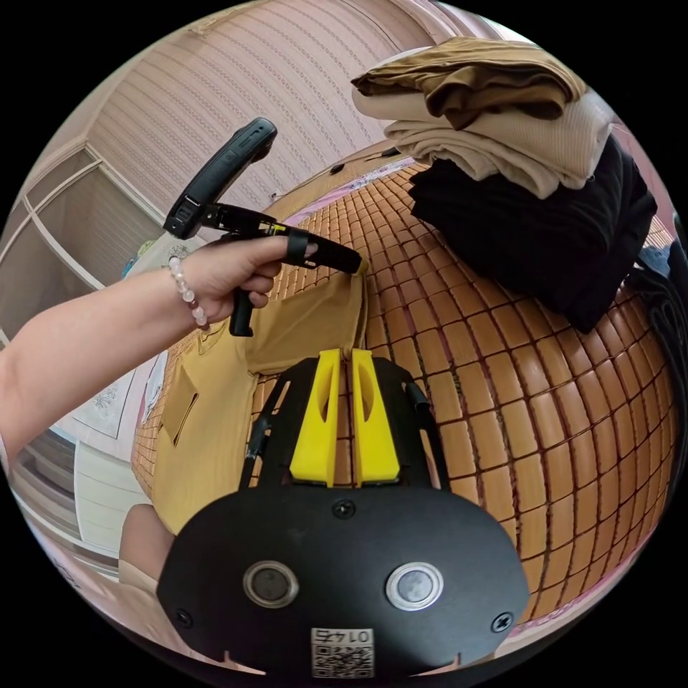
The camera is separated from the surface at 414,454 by 2.5 inches.
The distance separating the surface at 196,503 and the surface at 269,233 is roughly 15.0 inches.
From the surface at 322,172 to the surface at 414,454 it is 60.1 inches.
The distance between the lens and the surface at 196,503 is 8.1 inches.
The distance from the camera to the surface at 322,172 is 38.9 inches.
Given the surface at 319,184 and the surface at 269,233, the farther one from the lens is the surface at 319,184.
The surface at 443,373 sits 5.7 inches from the camera.
